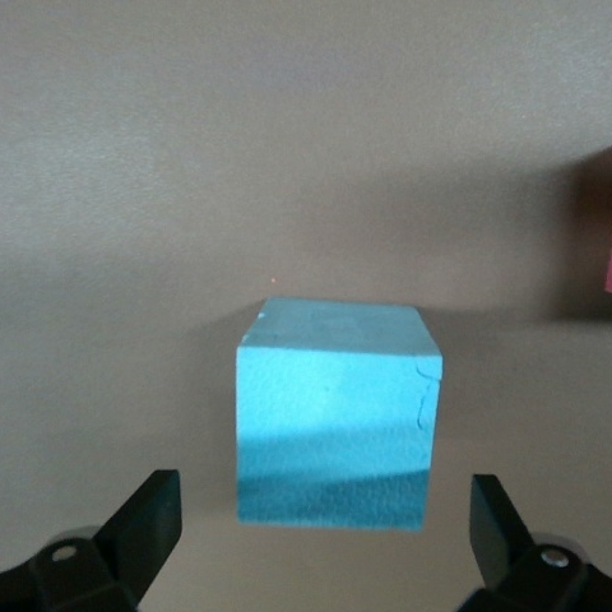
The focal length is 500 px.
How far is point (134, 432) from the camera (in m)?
0.212
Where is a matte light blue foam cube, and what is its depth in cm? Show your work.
Position in the image: (341, 376)
Edge pixels: (238, 410), (435, 417)
Size in the image = √((435 - 238)² + (417 - 410)²) = 197 px
Real size ≈ 5.8 cm
Distance from the camera = focal length · real size / size in the image = 500 · 5.8 / 197 = 14.7 cm
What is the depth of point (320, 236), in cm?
19.4
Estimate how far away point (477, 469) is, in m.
0.222
